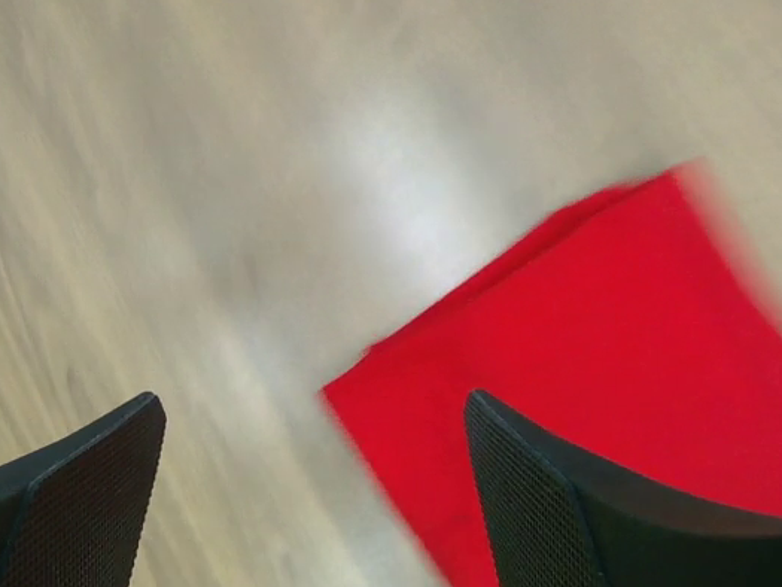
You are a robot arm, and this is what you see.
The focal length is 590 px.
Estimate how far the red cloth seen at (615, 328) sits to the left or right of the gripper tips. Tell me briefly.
I'd say 14.2 centimetres right.
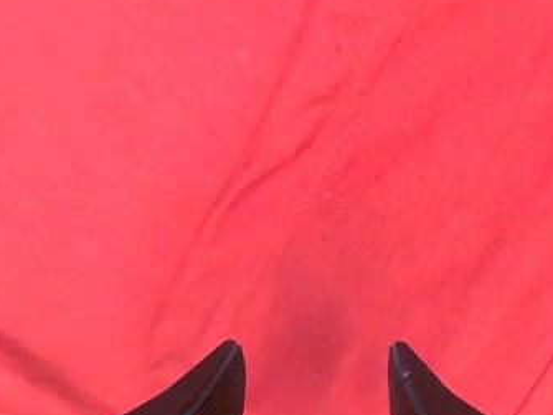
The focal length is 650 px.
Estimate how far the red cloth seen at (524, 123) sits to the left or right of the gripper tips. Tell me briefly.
I'd say 5.4 centimetres right.
